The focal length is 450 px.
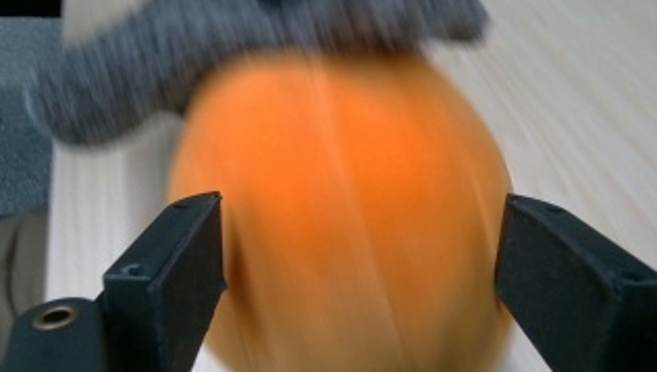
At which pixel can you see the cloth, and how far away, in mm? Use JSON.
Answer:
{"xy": [188, 55], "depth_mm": 135}

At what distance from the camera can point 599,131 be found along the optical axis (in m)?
0.27

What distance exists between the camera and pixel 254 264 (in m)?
0.11

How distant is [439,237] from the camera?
0.315 feet

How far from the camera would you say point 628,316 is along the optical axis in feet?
0.22

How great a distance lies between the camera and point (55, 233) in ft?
0.69

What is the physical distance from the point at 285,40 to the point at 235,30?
0.052ft

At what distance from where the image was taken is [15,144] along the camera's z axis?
111.4cm

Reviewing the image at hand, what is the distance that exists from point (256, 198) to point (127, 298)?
5.4 centimetres

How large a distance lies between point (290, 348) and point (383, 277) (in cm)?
3.0

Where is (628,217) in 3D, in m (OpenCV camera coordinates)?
(0.155, 0.016, 0.236)

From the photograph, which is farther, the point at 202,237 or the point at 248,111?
the point at 248,111

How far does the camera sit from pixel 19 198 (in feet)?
3.34

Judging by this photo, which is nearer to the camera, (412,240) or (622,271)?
(622,271)

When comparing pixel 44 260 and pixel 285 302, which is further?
pixel 44 260

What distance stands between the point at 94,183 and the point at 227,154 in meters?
0.15

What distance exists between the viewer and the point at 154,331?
2.55 inches

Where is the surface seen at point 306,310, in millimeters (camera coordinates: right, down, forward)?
(-6, 31, 114)

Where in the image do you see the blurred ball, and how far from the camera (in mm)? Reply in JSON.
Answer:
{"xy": [344, 252], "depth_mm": 113}
